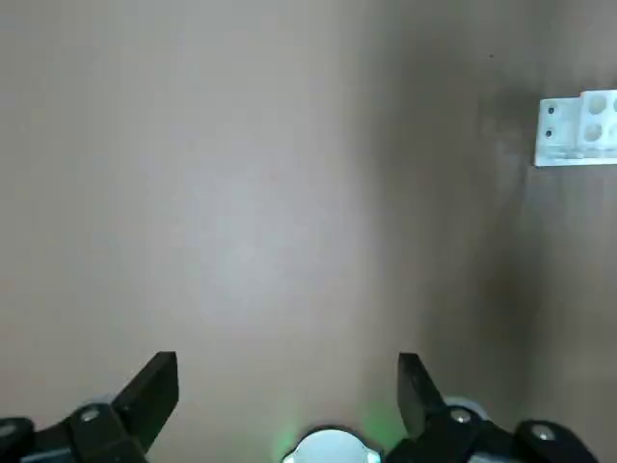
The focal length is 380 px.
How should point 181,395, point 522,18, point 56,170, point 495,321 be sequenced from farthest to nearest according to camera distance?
point 181,395 > point 495,321 > point 56,170 > point 522,18

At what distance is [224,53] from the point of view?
55.4 centimetres

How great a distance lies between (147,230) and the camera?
621 mm

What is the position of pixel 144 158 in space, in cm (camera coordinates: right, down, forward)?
(-26.4, -12.5, 59.3)

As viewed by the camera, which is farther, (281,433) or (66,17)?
(281,433)

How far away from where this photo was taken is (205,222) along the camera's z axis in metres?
0.62

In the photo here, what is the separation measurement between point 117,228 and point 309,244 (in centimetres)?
32.3

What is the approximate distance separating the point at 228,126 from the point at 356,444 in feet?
2.00

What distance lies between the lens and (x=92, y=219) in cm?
61.8

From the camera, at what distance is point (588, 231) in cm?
61.4

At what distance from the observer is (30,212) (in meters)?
0.62

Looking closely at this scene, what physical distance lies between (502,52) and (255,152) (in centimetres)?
39.8

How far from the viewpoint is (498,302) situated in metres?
0.65

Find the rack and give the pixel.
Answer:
(577, 130)

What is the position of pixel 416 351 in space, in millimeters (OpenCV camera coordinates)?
(192, 206, 670)

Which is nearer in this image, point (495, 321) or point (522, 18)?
point (522, 18)

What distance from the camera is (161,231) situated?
62.1 cm

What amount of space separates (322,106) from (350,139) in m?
0.07
